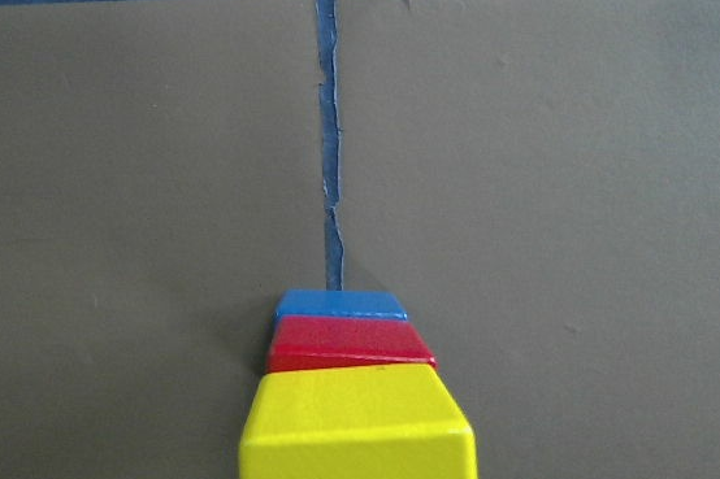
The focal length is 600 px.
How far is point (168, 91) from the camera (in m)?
0.279
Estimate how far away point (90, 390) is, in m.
0.275
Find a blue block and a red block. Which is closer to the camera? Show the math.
Blue block: at (371, 305), depth: about 24.3 cm
Red block: at (307, 342), depth: about 19.7 cm
Compare the depths: 19.7 < 24.3
Answer: red block
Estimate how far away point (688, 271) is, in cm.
28.0
